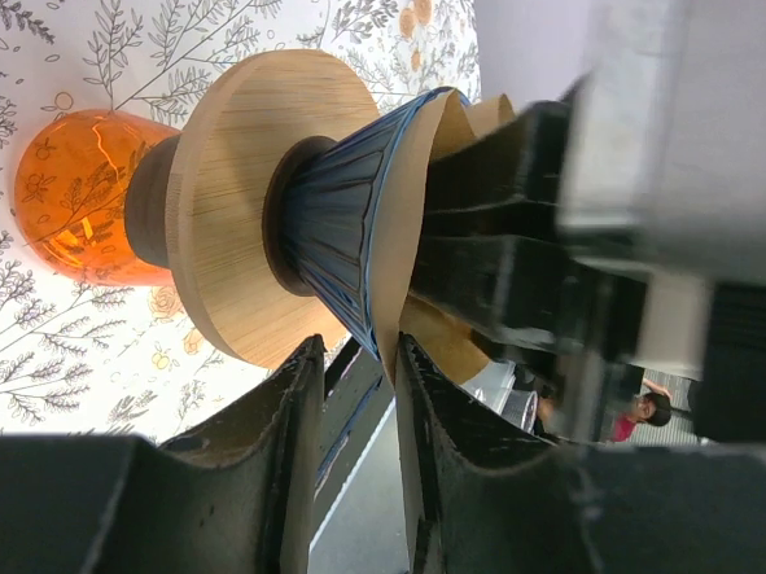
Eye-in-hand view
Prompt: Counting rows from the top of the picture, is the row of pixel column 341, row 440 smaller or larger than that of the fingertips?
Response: The row number is larger for pixel column 341, row 440.

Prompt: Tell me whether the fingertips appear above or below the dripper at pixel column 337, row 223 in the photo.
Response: In the photo, the fingertips are below the dripper at pixel column 337, row 223.

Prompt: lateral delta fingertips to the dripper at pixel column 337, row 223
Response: Estimate: 6 millimeters left.

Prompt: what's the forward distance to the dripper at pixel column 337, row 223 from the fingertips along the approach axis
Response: 25 millimeters ahead.

